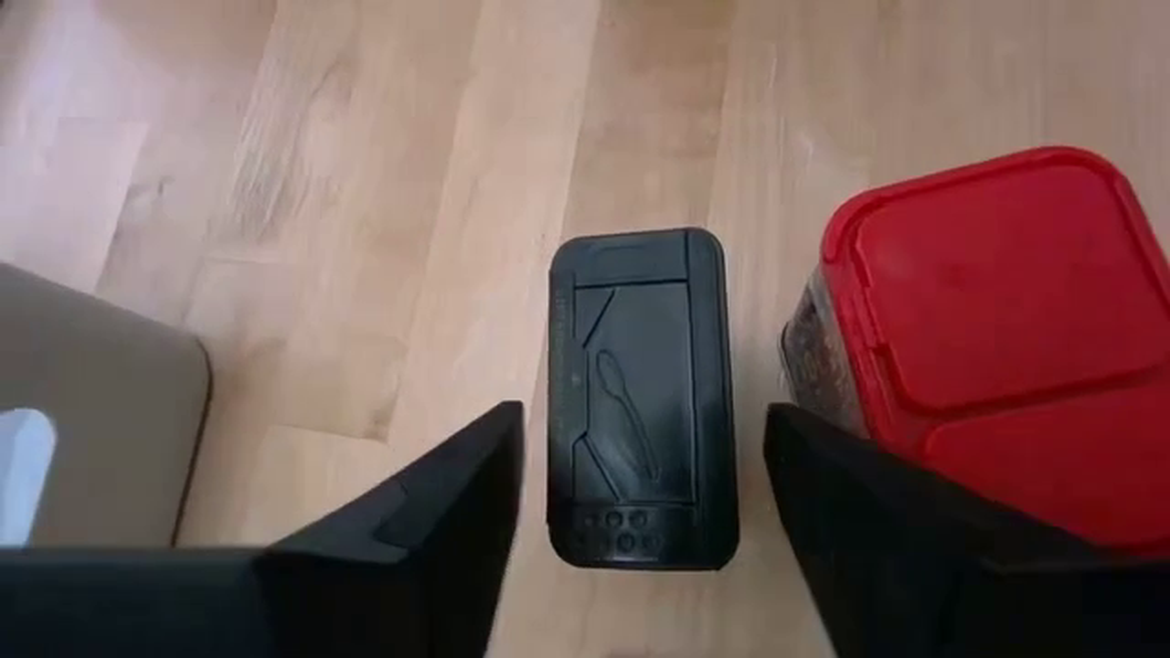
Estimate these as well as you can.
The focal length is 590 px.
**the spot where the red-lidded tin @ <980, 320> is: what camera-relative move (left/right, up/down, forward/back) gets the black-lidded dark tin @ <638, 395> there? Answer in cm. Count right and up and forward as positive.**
[5.1, 1.2, -0.9]

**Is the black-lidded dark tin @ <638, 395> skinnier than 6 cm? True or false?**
True.

